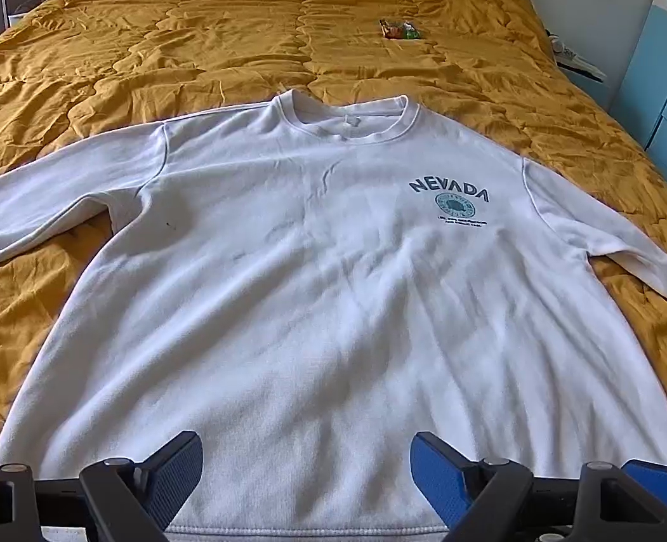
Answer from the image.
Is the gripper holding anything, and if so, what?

No, nothing is held

how far away is the surface at <625, 7> from the camera in this shot

172.6cm

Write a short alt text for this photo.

A pale sweatshirt is spread out on a bed, with black and blue gripper fingers in the foreground.

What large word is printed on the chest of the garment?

NEVADA

